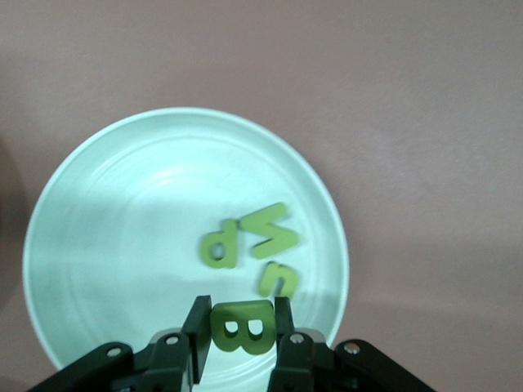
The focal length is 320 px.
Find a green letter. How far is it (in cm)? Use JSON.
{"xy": [240, 314], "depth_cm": 14.8}
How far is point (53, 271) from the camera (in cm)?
19.6
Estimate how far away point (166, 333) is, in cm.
12.3
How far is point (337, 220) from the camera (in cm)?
18.5
